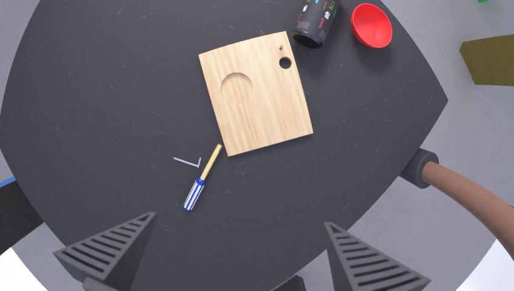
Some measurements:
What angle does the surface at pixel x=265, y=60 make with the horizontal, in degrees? 0
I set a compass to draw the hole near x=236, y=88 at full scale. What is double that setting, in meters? 0.052
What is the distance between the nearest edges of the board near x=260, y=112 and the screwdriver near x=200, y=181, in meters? 0.004
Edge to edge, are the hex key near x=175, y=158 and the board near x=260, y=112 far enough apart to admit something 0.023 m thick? yes
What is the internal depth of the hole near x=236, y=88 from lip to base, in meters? 0.005
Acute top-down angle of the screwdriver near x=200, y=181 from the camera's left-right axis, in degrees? 60
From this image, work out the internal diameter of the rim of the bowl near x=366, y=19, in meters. 0.083
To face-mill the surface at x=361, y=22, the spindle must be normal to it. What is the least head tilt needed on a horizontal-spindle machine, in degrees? 90
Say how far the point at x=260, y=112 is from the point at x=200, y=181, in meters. 0.158
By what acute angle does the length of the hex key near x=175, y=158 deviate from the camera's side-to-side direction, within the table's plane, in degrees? 18
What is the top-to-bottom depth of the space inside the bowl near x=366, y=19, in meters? 0.032
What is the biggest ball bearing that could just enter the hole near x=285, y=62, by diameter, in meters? 0.021
